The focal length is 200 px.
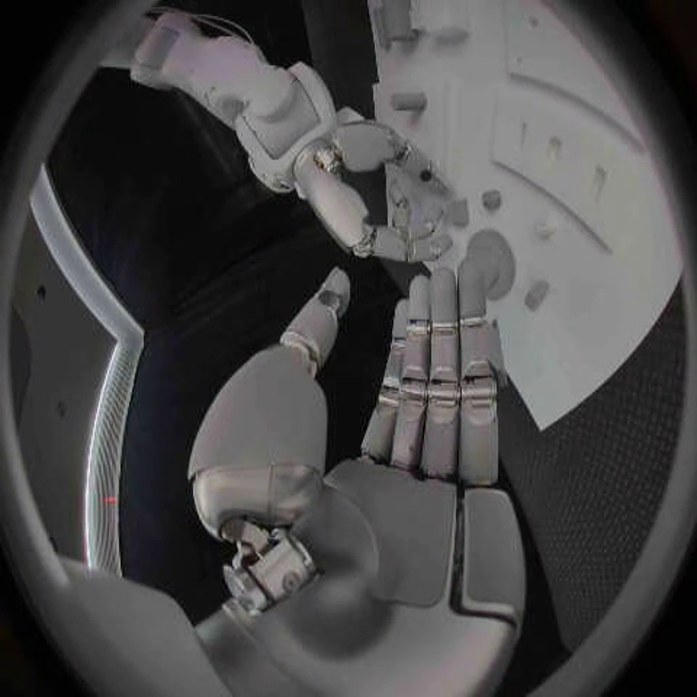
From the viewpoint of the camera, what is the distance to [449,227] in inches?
8.10
